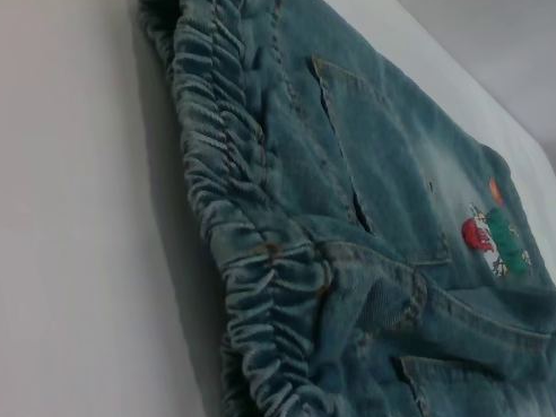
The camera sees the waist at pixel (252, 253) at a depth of 23.4 cm.
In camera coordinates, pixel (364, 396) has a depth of 27.0 cm.
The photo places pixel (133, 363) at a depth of 21.7 cm.
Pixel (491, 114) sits 79.7 cm from the camera.
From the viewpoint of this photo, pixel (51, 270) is 20.7 cm away.
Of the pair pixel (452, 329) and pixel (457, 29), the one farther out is pixel (457, 29).
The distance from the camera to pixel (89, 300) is 21.4 cm.
